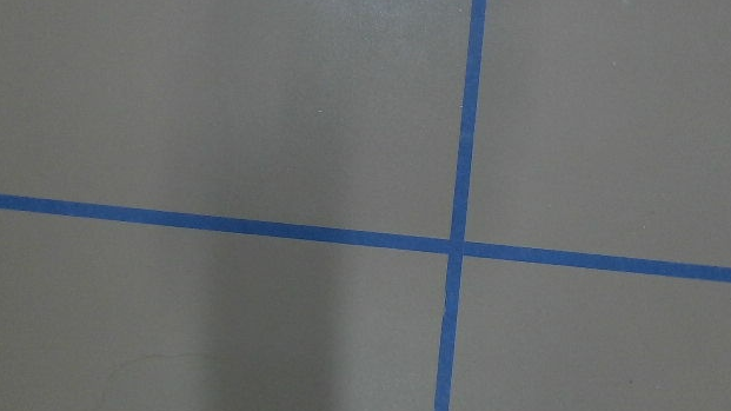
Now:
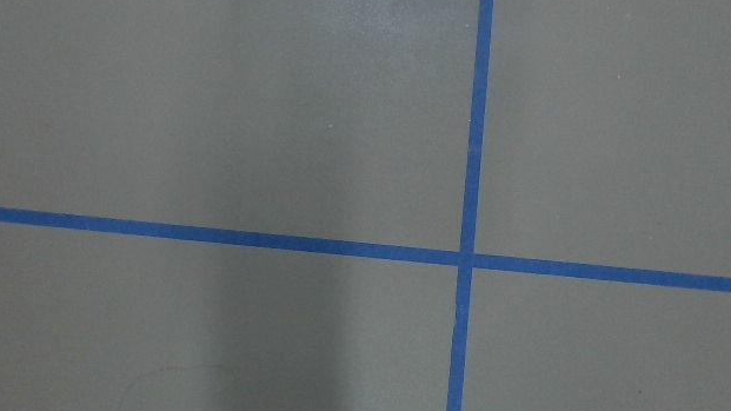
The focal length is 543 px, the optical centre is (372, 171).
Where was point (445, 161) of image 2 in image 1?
[437, 148]
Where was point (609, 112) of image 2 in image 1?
[603, 99]
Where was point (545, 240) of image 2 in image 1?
[537, 229]
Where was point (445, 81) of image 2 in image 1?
[437, 67]
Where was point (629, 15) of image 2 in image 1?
[625, 1]
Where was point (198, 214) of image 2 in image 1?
[186, 201]
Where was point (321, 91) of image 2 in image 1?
[312, 76]
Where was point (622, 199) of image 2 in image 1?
[615, 188]
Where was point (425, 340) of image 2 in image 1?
[415, 329]
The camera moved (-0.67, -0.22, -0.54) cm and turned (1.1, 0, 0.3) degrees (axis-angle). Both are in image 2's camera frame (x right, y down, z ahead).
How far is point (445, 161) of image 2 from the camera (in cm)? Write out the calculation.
Match in image 1: (437, 148)
Lens distortion: small
Corrected for the turn = (437, 148) rotated by (-1.1, 0, -0.3) degrees = (437, 158)
Disparity in x = 437 - 445 = -8 px, too small to triangulate
Depth: about 39.6 cm
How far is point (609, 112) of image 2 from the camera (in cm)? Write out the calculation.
Match in image 1: (603, 99)
Lens distortion: small
Corrected for the turn = (603, 99) rotated by (-1.1, 0, -0.3) degrees = (602, 108)
Disparity in x = 602 - 609 = -7 px, too small to triangulate
Depth: about 39.8 cm
